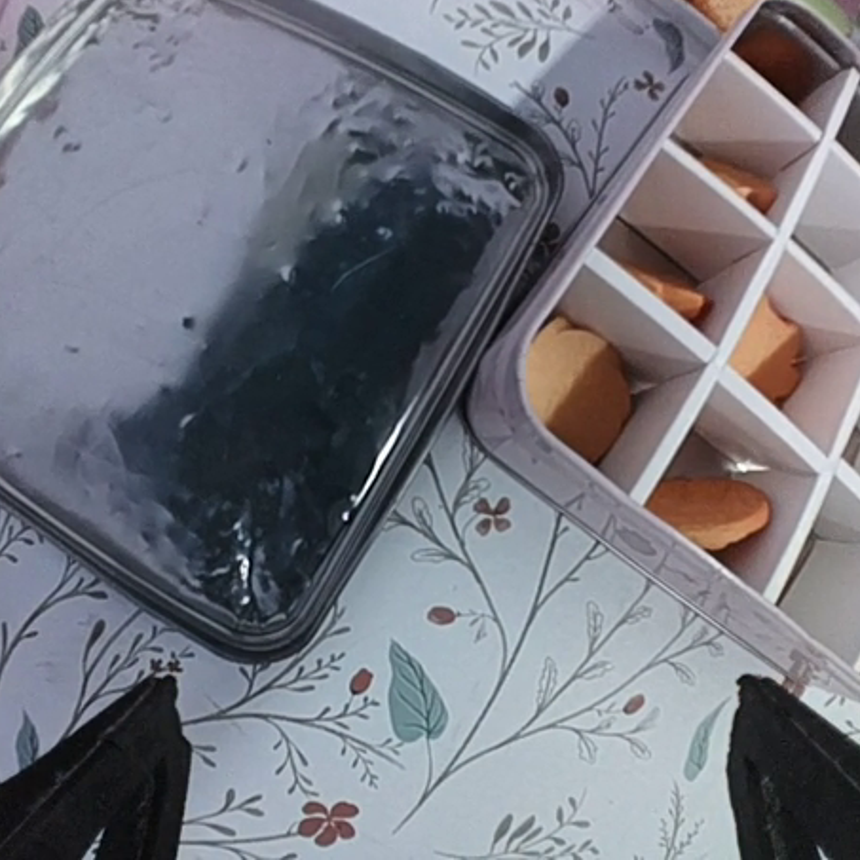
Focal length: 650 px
- distance from fingertips to the tin lid at [185, 300]?
- 139 mm
